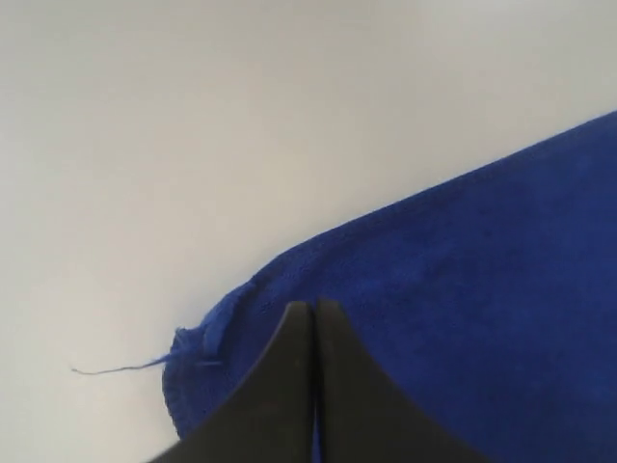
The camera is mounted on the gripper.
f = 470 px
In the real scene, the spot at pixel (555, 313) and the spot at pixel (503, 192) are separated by 6 cm, point to point.
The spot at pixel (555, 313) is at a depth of 22 cm.
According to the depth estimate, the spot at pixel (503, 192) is 22 cm from the camera.
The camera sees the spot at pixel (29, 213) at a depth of 20 cm.
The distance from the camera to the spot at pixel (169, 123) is 21 cm.
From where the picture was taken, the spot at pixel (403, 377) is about 20 cm away.
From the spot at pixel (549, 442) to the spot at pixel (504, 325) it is 5 cm.
